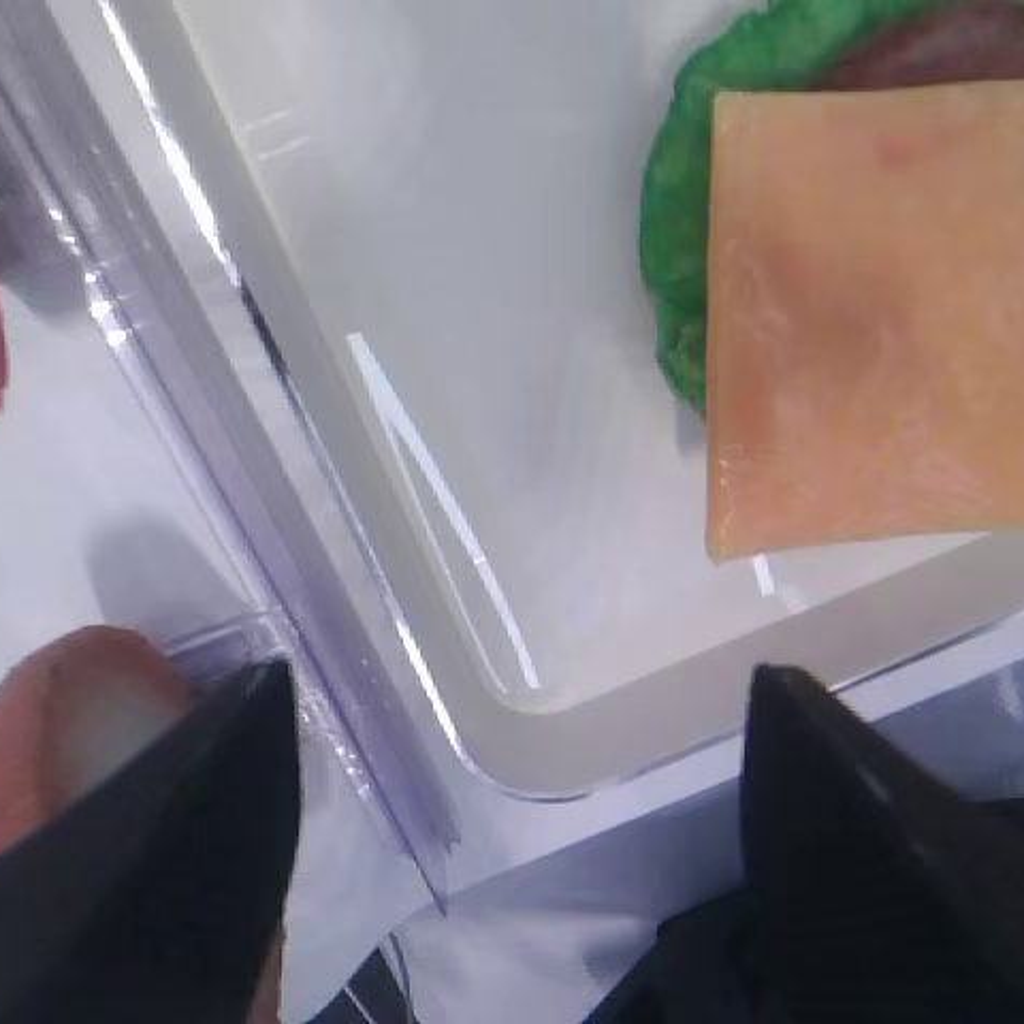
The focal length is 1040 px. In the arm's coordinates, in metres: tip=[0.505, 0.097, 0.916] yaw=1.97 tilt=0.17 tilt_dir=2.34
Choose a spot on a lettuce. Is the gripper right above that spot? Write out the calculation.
Lettuce: pixel (777, 48)
Where the gripper would land: (424, 411)
Gap right in the image: about 0.070 m
Gap up in the image: about 0.078 m
Image right, in the arm's axes = (cos(yaw), sin(yaw)) = (cos(1.97), sin(1.97)) = (-0.389, 0.921)
Image up, in the arm's axes = (-sin(yaw), cos(yaw)) = (-0.921, -0.389)
Move = gap right * image right + gap up * image up = 0.070 * (-0.389, 0.921) + 0.078 * (-0.921, -0.389) = (-0.099, 0.034) m
Target = tip + move = (0.505, 0.097) + (-0.099, 0.034) = (0.406, 0.131) m
Length of the move = sqrt((-0.099)^2 + 0.034^2) = 0.105 m
Lined up (within 0.02 m)? 0.105 >= 0.02, so no
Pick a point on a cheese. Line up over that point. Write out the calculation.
Cheese: pixel (920, 246)
Where the gripper would land: (424, 411)
Gap right in the image: about 0.090 m
Gap up in the image: about 0.041 m
Image right, in the arm's axes = (cos(yaw), sin(yaw)) = (cos(1.97), sin(1.97)) = (-0.389, 0.921)
Image up, in the arm's axes = (-sin(yaw), cos(yaw)) = (-0.921, -0.389)
Move = gap right * image right + gap up * image up = 0.090 * (-0.389, 0.921) + 0.041 * (-0.921, -0.389) = (-0.073, 0.067) m
Target = tip + move = (0.505, 0.097) + (-0.073, 0.067) = (0.432, 0.164) m
Length of the move = sqrt((-0.073)^2 + 0.067^2) = 0.099 m
Lined up before moving (within 0.02 m)? 0.099 >= 0.02, so no
